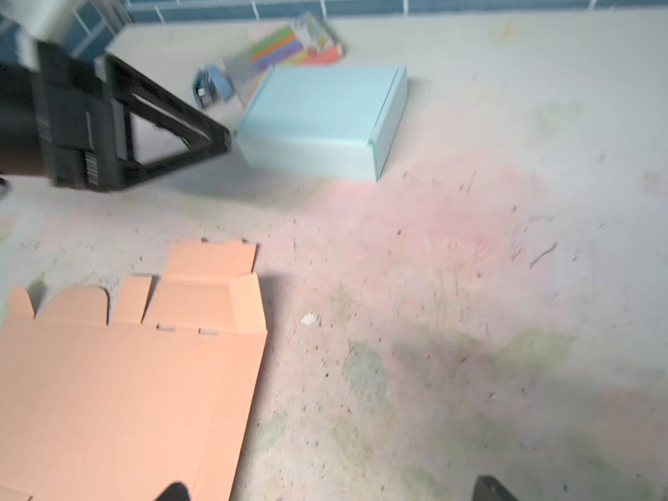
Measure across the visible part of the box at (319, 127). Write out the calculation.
Actual size ≈ 10.9 cm
Endpoints: (314, 174), (326, 66)
Size in pixels = √((326 - 314)² + (174 - 66)²) = 109 px
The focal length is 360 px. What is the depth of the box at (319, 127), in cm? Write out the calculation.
Distance = focal length × actual size / size in pixels = 360 × 10.9 / 109 = 36.0 cm
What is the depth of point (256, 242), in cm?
34.9
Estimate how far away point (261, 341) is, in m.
0.298
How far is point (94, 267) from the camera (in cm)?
39.1
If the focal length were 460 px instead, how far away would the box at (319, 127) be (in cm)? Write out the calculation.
Distance = focal length × actual size / size in pixels = 460 × 10.9 / 109 = 46.0 cm
